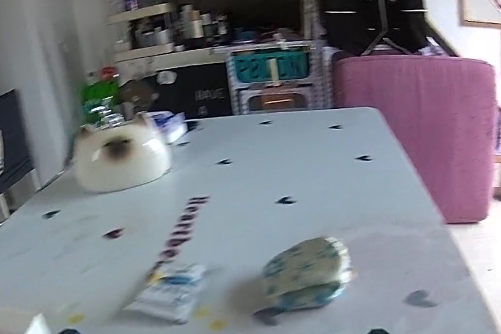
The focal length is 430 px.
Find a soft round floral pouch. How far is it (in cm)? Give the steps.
Location: (308, 274)
Edges: (262, 283), (350, 266)
Apparent size = √((350 - 262)² + (283 - 266)²) = 90 px
Physical size ≈ 8.9 cm
Depth = focal length · physical size / apparent size = 430 · 8.9 / 90 = 42.5 cm
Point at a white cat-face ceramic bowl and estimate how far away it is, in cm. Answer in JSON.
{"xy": [123, 161], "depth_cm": 72.4}
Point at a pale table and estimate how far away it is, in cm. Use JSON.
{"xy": [334, 195], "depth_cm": 62.1}
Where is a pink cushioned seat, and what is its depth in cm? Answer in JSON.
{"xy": [421, 126], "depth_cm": 169.0}
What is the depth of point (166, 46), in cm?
199.5
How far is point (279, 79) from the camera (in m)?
1.886
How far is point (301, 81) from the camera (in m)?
1.878
